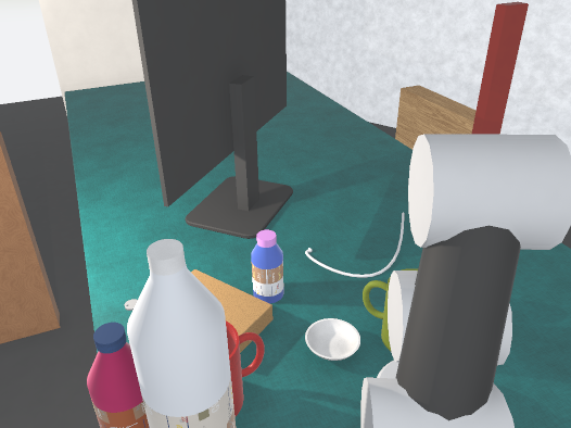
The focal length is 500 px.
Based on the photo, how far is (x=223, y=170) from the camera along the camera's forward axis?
1228 mm

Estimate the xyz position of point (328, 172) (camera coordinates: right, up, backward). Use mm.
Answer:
(104, 102, -1211)

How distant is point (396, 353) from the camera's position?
541 millimetres

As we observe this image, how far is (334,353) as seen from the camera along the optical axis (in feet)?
2.350

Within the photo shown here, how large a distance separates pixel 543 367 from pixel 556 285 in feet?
0.656

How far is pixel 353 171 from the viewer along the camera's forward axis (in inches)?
47.81

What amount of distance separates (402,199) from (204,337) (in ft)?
2.484

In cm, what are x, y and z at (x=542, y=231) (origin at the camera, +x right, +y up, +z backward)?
(20.3, -1.4, -40.0)

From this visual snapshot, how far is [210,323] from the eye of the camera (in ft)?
1.415

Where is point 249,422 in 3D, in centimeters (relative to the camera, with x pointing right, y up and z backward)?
(-4.6, -26.0, -62.7)

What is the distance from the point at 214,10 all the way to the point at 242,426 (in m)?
0.634

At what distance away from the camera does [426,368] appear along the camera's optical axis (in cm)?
40.4

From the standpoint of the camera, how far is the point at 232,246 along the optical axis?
3.120ft

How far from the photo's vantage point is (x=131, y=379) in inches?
19.74

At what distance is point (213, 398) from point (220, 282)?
0.353 meters

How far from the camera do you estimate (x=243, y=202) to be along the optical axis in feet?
3.390

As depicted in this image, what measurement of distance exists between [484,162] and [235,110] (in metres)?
0.613
